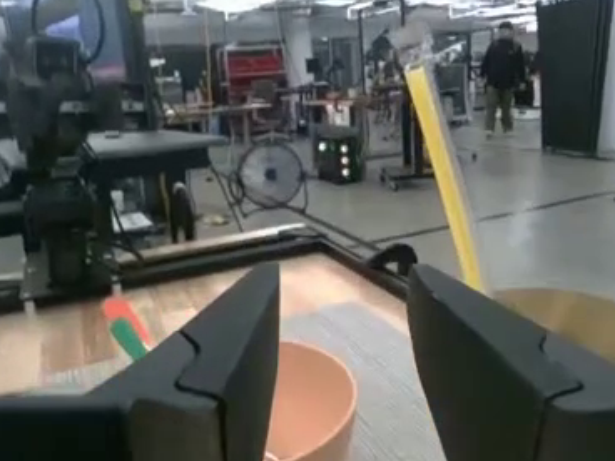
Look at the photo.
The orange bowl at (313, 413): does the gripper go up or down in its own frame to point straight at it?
down
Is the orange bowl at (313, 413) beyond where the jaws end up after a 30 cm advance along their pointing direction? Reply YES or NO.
NO
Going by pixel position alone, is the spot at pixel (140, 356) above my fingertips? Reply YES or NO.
NO
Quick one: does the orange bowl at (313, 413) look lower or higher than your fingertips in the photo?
lower
